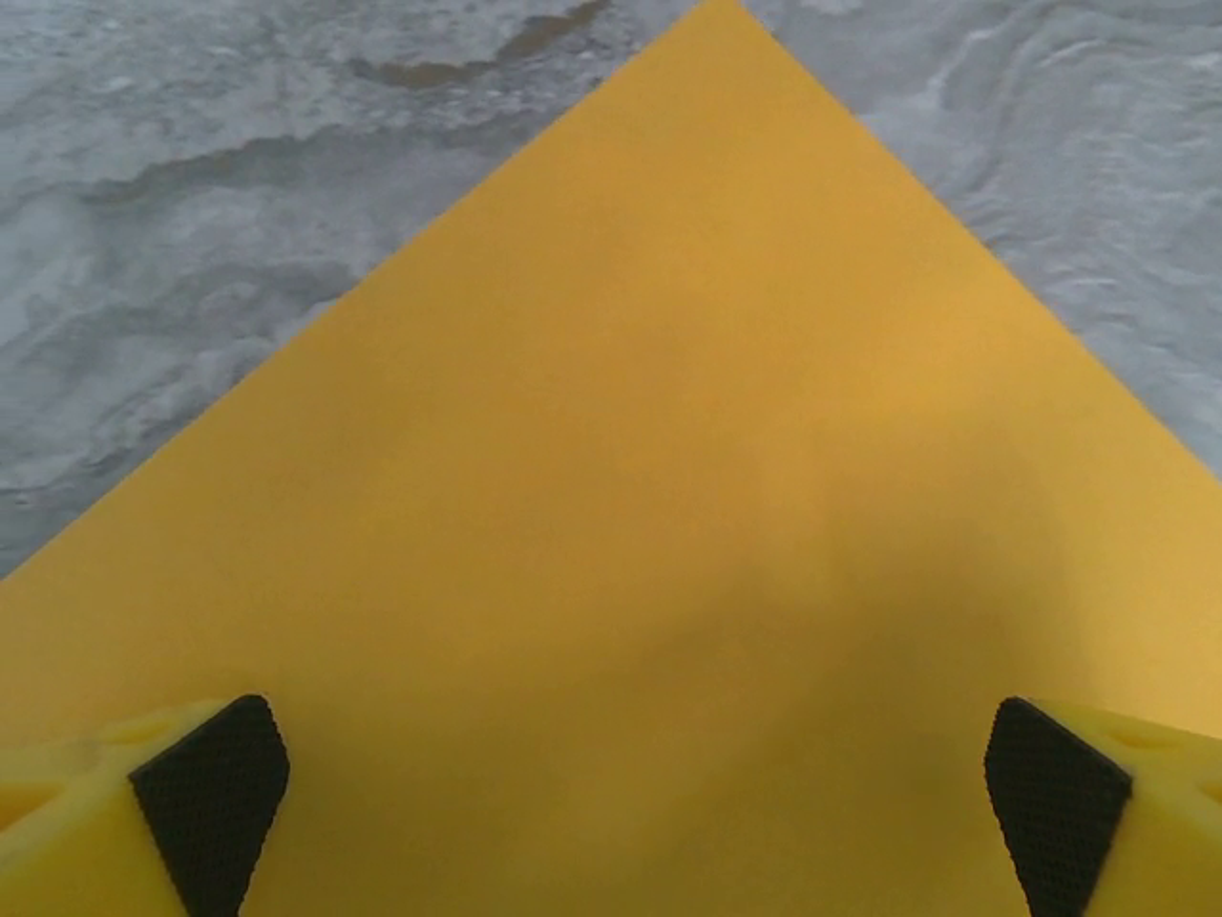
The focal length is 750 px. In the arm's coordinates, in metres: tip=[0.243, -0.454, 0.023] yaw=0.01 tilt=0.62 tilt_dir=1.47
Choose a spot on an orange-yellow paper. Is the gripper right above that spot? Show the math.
Orange-yellow paper: at (638, 549)
Going straight down, the gripper lands at: (627, 733)
Error right in the picture ≈ 0.002 m
Error up in the picture ≈ 0.024 m
Picture right, in the arm's axes = (cos(yaw), sin(yaw)) = (cos(0.01), sin(0.01)) = (1.000, 0.010)
Picture up, in the arm's axes = (-sin(yaw), cos(yaw)) = (-0.010, 1.000)
Move = error right × picture right + error up × picture up = 0.002 × (1.000, 0.010) + 0.024 × (-0.010, 1.000) = (0.002, 0.024) m
New position = tip + move = (0.243, -0.454) + (0.002, 0.024) = (0.245, -0.430) m
Distance to move = √(0.002² + 0.024²) = 0.024 m
Lined up (within 0.02 m)? 0.024 ≥ 0.02, so no
